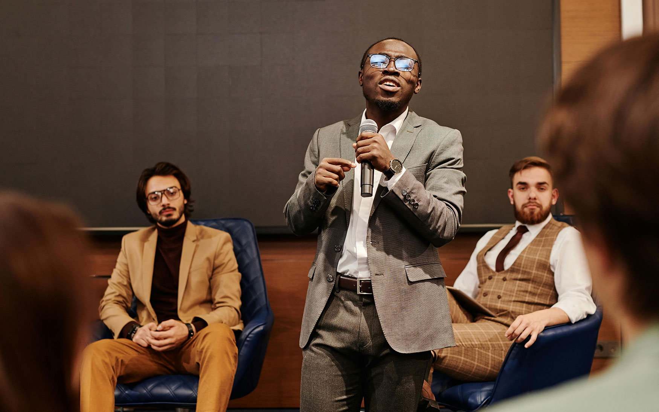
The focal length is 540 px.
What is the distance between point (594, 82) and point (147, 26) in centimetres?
309

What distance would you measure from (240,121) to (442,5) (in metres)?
1.30

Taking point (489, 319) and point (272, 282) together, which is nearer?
point (489, 319)

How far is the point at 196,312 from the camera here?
8.70ft

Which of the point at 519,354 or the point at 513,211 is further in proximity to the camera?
the point at 513,211

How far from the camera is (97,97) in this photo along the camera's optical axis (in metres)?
3.10

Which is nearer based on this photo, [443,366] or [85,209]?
[443,366]

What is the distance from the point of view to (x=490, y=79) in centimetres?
302

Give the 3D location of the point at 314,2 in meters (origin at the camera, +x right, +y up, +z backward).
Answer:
(-0.09, 1.14, -3.05)

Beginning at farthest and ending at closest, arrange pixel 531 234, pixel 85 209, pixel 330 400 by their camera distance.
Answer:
pixel 85 209 → pixel 531 234 → pixel 330 400

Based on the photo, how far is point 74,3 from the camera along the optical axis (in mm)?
3119

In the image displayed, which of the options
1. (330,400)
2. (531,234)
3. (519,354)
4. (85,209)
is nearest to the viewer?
(330,400)

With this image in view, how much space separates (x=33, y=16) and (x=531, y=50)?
2.83 meters

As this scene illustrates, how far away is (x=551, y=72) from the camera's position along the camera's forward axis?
3.02 m

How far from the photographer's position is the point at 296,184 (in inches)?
123

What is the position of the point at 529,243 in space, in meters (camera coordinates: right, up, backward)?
(0.93, -0.17, -2.53)

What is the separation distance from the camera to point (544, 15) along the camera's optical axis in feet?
9.91

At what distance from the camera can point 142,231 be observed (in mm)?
2850

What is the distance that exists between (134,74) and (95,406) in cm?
183

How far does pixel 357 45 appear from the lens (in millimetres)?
3033

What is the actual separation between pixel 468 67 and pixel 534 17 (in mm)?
456

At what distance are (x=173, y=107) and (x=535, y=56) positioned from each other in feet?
6.71

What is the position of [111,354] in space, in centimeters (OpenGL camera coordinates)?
(-91, -62, -227)
